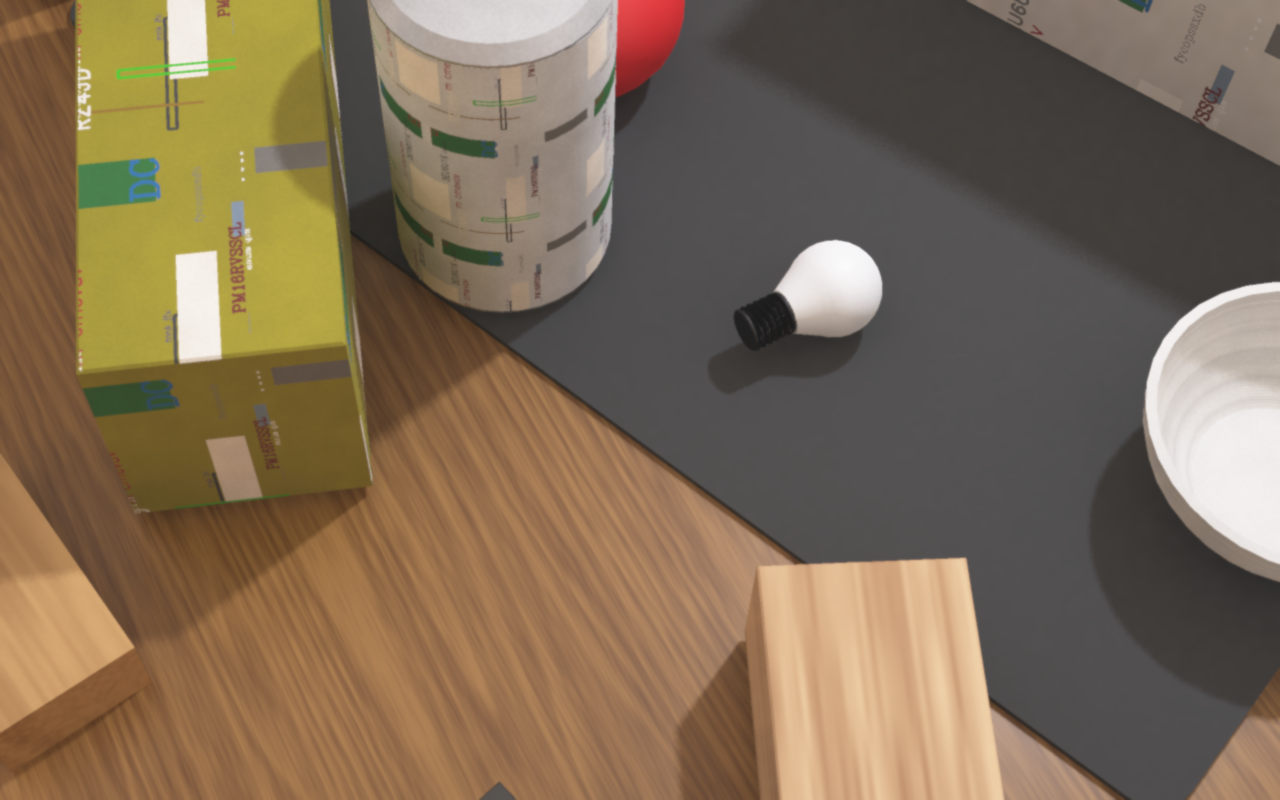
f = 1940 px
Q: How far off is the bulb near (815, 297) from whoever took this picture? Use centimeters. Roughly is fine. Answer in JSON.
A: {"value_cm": 57}
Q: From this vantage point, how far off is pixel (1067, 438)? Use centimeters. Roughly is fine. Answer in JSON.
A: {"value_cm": 58}
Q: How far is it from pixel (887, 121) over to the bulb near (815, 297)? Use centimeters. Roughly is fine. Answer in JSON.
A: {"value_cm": 9}
